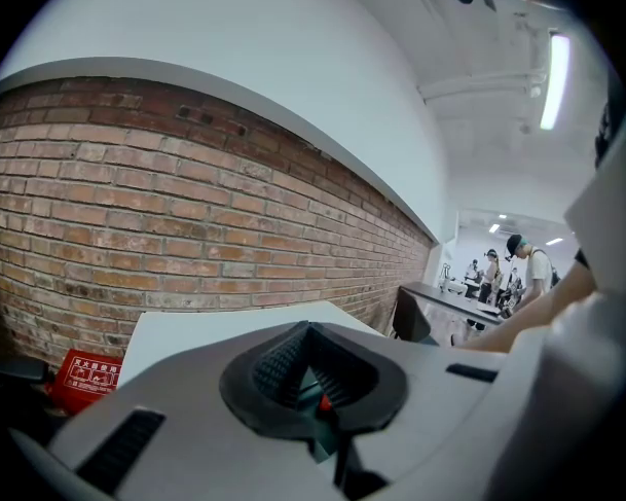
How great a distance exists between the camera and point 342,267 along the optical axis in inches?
33.96

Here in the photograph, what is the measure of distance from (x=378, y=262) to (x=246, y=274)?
3.146ft

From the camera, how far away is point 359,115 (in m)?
0.53

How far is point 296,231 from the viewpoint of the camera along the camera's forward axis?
2.048 feet

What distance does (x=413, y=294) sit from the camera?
1.50 m

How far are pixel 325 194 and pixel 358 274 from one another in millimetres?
562

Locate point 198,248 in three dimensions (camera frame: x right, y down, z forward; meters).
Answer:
(-0.352, -0.005, 0.413)

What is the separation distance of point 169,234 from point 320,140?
589mm

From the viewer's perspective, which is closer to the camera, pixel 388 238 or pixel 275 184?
pixel 275 184

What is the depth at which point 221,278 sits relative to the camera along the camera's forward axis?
1.558 ft

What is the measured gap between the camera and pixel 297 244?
64.1 centimetres

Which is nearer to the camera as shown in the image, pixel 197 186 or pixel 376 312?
pixel 197 186

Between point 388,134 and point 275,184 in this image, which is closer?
point 275,184

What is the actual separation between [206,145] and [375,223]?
3.251ft

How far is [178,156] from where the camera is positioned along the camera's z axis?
31.6 cm

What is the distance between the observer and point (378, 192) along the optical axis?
3.112 feet

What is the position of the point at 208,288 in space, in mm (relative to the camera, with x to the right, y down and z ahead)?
(-350, 130, 451)
